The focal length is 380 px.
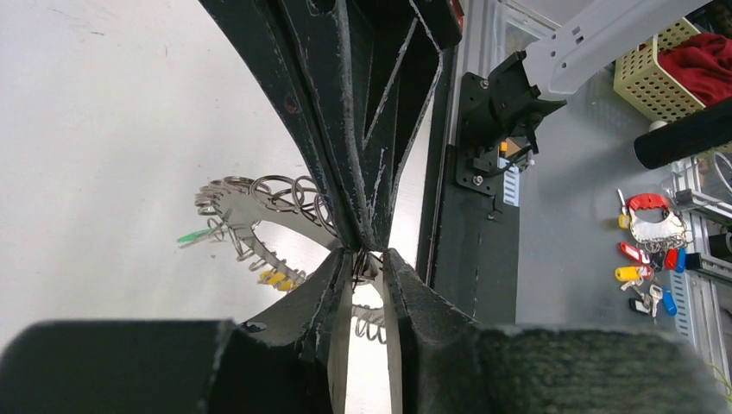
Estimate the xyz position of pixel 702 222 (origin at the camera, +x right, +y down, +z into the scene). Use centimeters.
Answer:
(64.0, 2.5, 71.5)

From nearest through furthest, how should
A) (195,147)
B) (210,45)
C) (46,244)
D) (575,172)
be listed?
(46,244) → (195,147) → (210,45) → (575,172)

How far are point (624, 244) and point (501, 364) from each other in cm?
71.8

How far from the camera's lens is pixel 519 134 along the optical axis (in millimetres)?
499

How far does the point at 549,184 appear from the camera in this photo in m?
0.597

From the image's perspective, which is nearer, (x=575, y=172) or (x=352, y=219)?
(x=352, y=219)

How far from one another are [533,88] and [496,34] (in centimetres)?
27.8

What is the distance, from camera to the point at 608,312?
0.570 m

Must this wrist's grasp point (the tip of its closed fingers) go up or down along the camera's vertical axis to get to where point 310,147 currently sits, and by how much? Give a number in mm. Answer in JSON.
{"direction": "up", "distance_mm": 39}

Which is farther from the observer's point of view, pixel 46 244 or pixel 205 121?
pixel 205 121

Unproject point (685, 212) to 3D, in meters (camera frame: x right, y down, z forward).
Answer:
(0.599, 0.005, 0.703)

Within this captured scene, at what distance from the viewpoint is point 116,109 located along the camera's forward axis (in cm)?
39.1

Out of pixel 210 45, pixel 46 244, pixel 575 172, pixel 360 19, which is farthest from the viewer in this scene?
pixel 575 172

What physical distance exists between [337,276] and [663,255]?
75.3 centimetres

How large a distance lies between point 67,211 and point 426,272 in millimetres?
391

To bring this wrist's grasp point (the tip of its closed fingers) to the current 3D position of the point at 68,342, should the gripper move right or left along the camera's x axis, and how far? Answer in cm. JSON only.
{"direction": "left", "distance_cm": 2.5}

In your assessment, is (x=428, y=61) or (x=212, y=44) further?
(x=212, y=44)

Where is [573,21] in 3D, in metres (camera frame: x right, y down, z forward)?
(0.211, -0.196, 0.385)

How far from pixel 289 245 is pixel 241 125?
151mm

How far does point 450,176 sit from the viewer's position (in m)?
0.526

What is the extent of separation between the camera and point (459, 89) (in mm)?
581

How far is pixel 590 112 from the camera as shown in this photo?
68.2 centimetres

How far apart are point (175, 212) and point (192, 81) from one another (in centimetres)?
15.6

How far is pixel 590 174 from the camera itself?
637 mm

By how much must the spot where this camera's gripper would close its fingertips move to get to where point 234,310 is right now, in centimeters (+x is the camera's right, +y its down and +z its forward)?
(-13.7, 8.3, 23.1)

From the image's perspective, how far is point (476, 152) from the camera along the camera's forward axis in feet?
1.788

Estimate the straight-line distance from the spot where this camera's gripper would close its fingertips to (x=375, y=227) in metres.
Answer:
0.022
